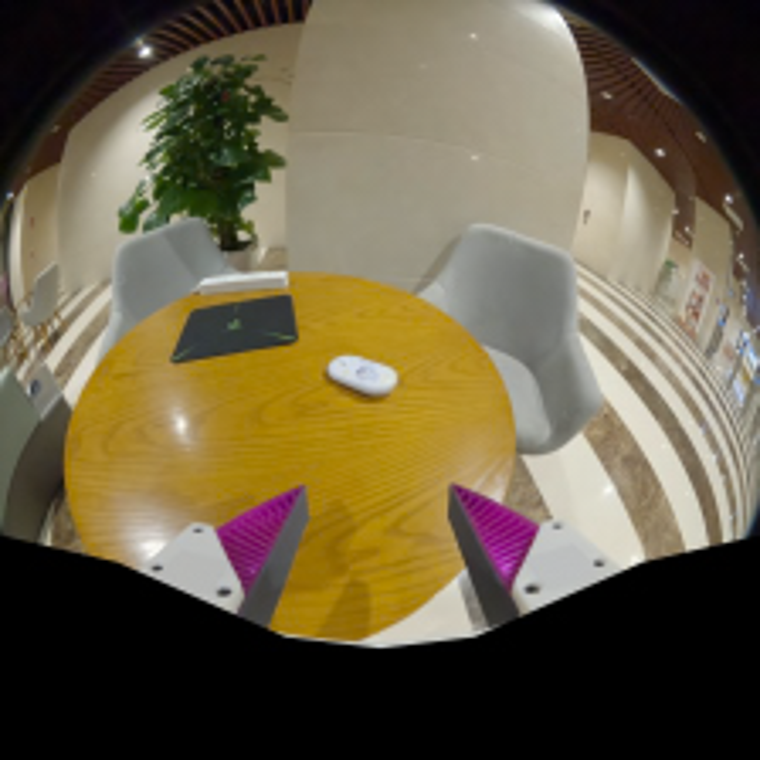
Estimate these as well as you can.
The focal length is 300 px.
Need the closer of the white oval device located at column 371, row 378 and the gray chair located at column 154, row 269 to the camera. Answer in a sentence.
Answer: Comparing how far the white oval device located at column 371, row 378 and the gray chair located at column 154, row 269 are from the camera, the nearer is the white oval device.
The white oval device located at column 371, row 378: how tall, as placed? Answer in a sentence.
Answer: The white oval device located at column 371, row 378 stands 2.4 centimetres high.
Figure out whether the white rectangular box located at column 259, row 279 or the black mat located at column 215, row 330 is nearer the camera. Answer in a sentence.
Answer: In the depth comparison of the black mat located at column 215, row 330 and the white rectangular box located at column 259, row 279, the closer one is the black mat.
